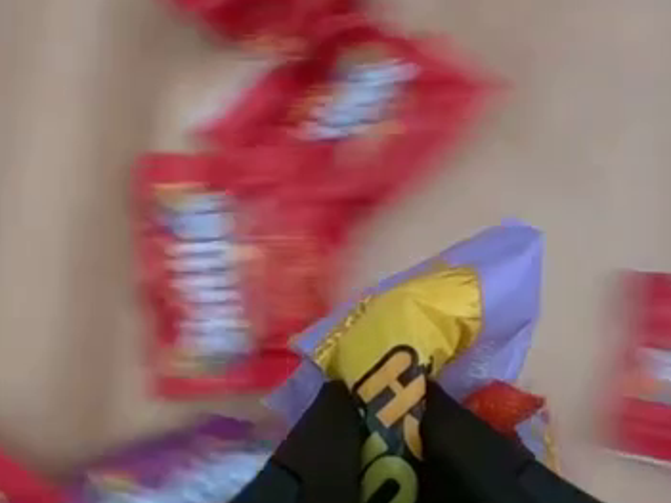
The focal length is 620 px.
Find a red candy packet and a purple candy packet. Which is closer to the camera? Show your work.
Red candy packet: at (362, 109), depth ≈ 21.3 cm
Purple candy packet: at (153, 488), depth ≈ 18.8 cm
Comparison: 18.8 < 21.3
Answer: purple candy packet
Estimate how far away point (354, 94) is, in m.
0.214
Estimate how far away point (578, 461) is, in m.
0.219
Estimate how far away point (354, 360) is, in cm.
9.6
